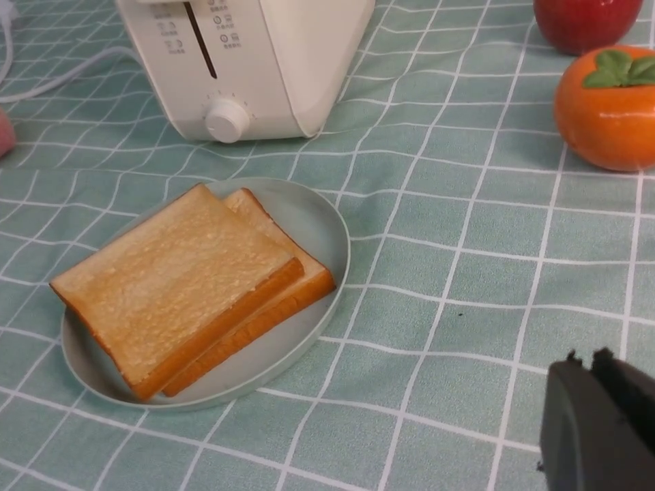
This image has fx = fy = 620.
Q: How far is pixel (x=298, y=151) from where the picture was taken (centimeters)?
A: 49.1 centimeters
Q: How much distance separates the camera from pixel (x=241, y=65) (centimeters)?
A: 44.4 centimeters
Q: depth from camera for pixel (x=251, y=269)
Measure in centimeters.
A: 36.4 centimeters
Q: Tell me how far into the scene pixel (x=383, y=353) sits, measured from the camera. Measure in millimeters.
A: 344 millimeters
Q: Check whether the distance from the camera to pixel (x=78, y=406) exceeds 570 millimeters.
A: no
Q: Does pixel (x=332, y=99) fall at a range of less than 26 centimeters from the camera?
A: no
